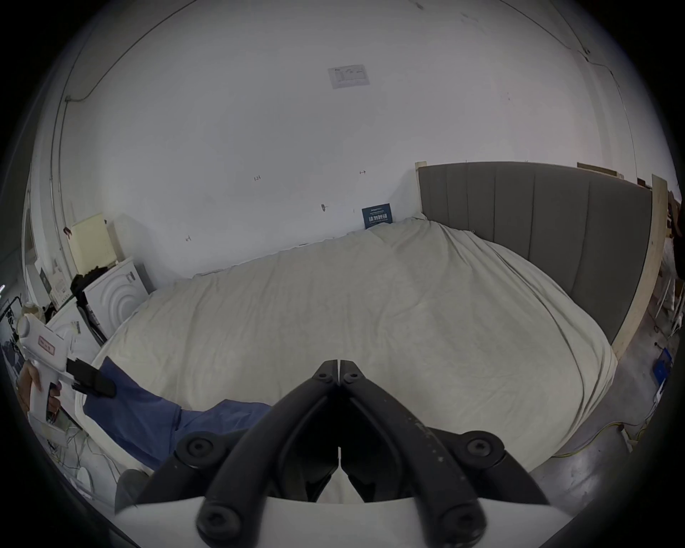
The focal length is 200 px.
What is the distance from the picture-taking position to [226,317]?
1.923 ft

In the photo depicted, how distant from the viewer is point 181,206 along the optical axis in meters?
1.04

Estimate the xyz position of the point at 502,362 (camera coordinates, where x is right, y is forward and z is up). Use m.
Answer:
(0.276, 0.256, -0.152)

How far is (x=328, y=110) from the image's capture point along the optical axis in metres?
0.91

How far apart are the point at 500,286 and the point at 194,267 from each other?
5.584ft

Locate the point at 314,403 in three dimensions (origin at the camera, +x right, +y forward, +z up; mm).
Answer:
(-11, 69, -51)

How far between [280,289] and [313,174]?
74.1 cm

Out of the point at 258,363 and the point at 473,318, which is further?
the point at 258,363

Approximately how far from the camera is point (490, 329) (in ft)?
1.06

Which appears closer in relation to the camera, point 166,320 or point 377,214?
point 166,320

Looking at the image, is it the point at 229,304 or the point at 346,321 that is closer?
the point at 346,321

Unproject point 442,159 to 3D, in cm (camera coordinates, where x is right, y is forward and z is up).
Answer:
(64.4, 106.4, 74.1)

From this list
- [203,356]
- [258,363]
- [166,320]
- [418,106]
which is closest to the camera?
[258,363]

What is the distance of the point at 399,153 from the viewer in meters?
1.05

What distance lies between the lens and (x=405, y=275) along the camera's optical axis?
0.56 metres

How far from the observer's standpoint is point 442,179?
77.4 centimetres

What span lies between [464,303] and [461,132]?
1.27m

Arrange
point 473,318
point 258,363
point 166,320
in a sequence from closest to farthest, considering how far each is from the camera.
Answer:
point 473,318, point 258,363, point 166,320

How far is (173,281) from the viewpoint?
1.26 metres

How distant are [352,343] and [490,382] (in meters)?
0.27

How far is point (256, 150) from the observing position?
0.97 metres

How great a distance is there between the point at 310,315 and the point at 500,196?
64.8 centimetres

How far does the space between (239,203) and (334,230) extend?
0.62 metres
